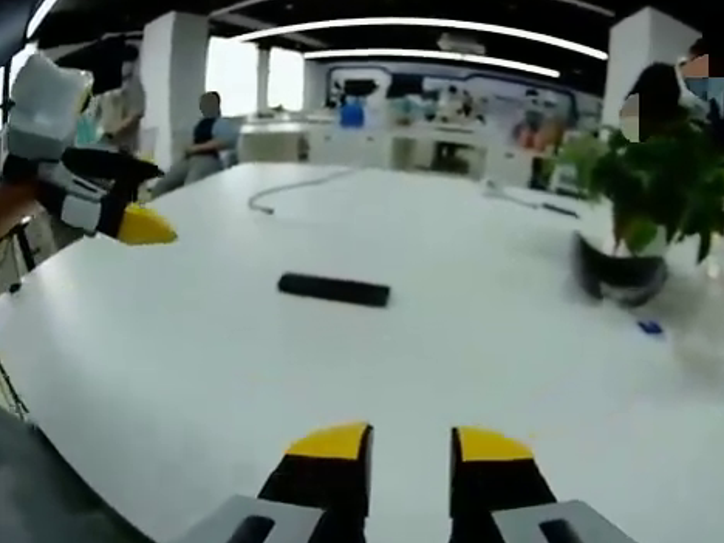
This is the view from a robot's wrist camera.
From the camera's viewpoint, the farther of the spot at pixel column 206, row 251 and the spot at pixel column 189, row 92 is the spot at pixel column 189, row 92.
The actual distance between the spot at pixel column 463, row 423 and the spot at pixel column 652, row 239 is close to 411 mm.
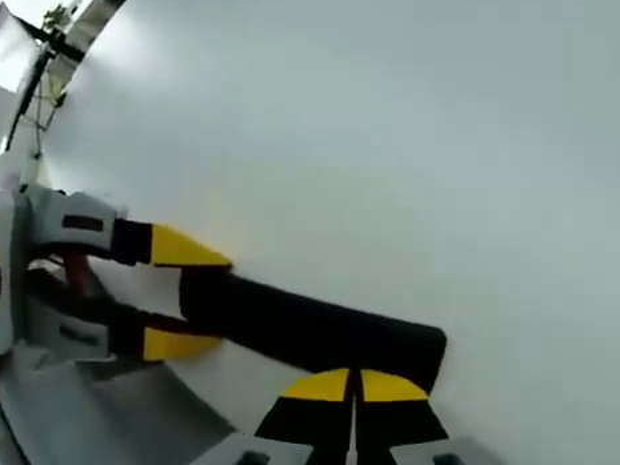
From the camera's viewpoint, the farther of the spot at pixel column 162, row 373 and the spot at pixel column 362, row 228 is the spot at pixel column 162, row 373.
The actual distance between the spot at pixel column 483, row 425 and the spot at pixel column 395, row 153 is close to 159 mm.
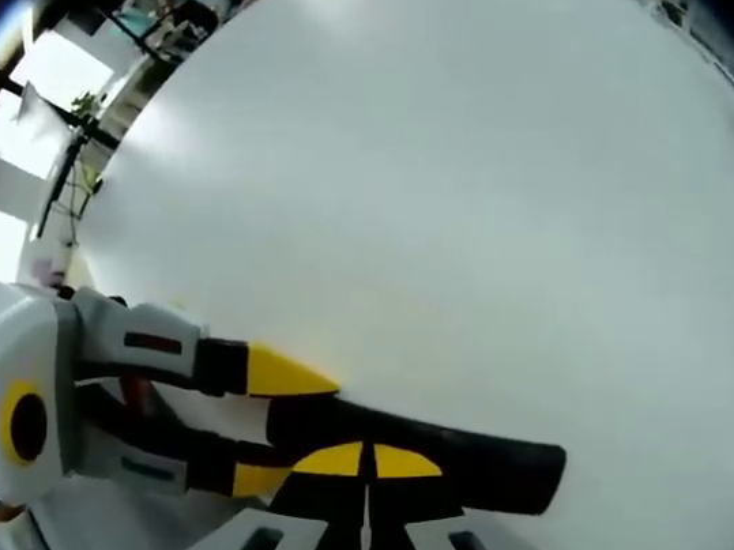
From the camera's viewpoint, the farther of the spot at pixel column 365, row 403 and the spot at pixel column 164, row 108 is the spot at pixel column 164, row 108.
The actual distance between the spot at pixel column 164, row 108 and the spot at pixel column 460, row 324 is close to 574 mm.
